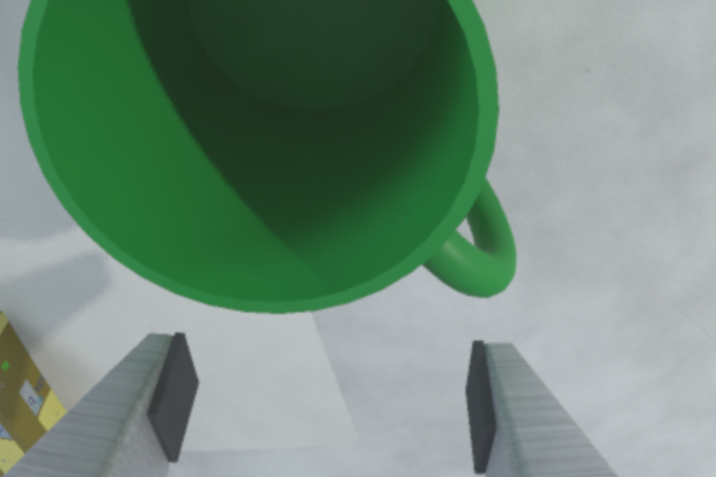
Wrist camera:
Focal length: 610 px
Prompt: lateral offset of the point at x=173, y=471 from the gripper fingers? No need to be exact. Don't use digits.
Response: Eleven centimetres left.

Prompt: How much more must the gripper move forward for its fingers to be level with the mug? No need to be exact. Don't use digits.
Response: Nine centimetres.

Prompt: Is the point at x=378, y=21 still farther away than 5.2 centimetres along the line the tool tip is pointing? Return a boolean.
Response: True

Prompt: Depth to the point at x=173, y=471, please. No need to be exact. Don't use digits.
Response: Twenty-nine centimetres.

